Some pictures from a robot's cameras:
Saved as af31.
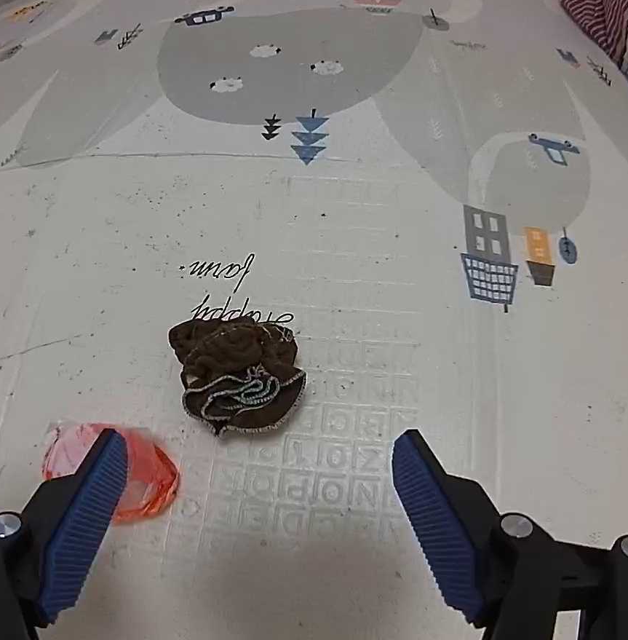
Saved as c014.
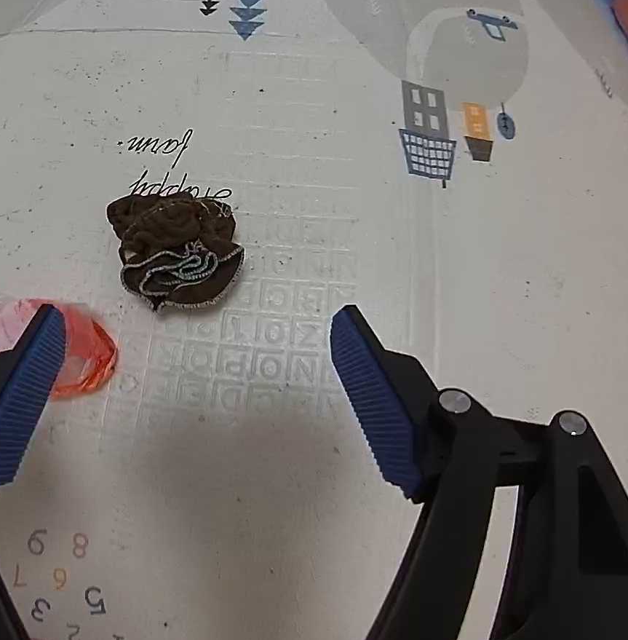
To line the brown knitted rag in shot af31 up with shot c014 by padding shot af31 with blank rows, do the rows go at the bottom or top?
bottom
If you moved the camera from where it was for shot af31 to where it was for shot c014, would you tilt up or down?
down
